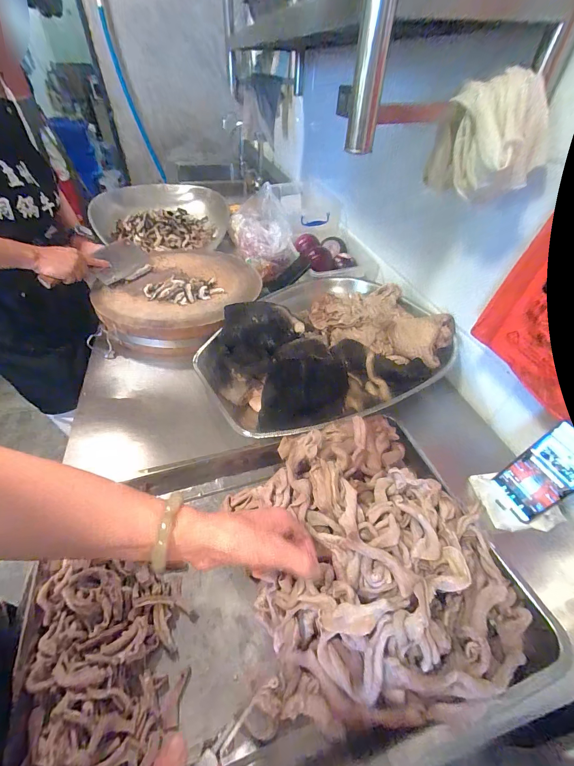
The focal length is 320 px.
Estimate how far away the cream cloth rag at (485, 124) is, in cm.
45.2
